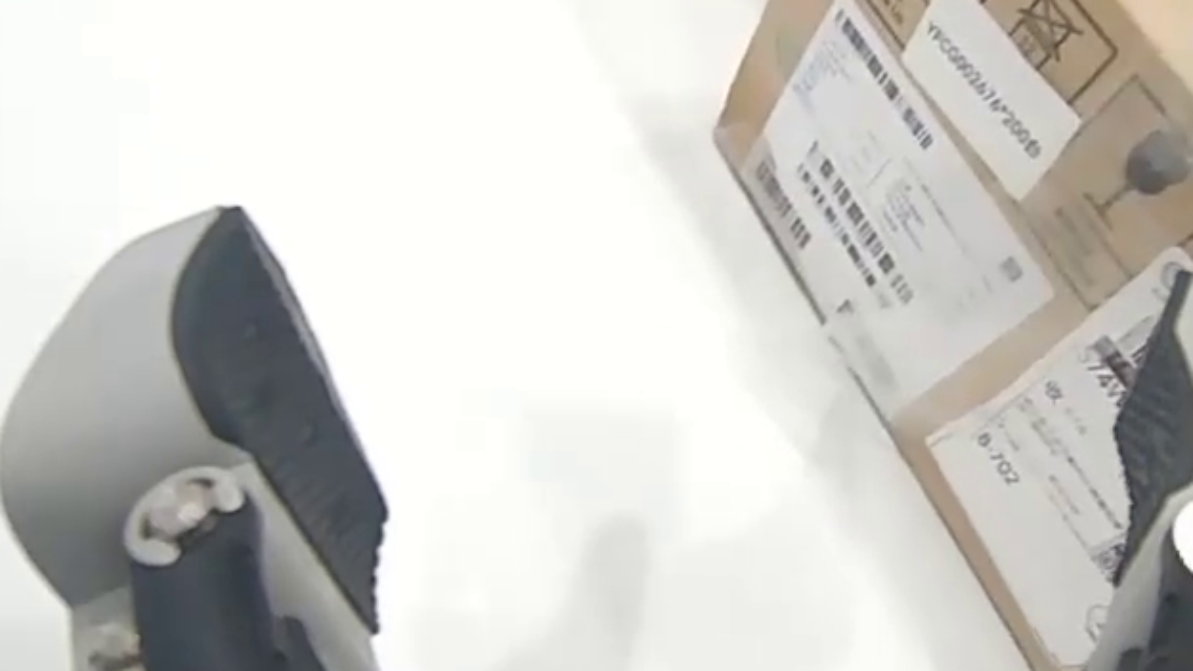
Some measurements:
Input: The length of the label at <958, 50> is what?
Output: 49 mm or so.
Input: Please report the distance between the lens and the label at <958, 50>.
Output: Maybe 218 mm.
